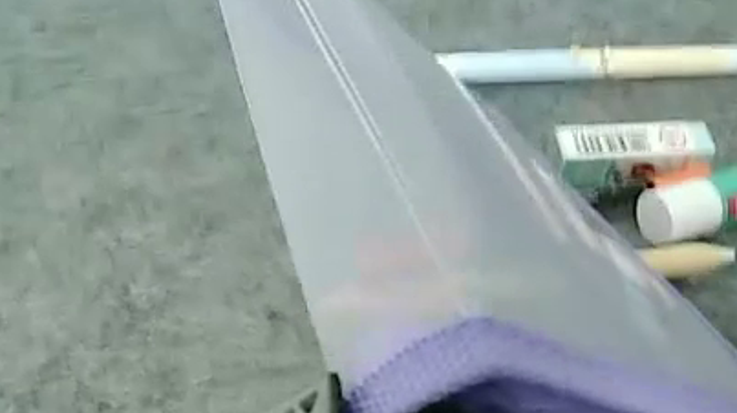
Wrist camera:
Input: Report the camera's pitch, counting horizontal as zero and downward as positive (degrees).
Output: 46
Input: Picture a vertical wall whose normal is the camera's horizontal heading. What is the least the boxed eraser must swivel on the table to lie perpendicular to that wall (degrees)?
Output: 81
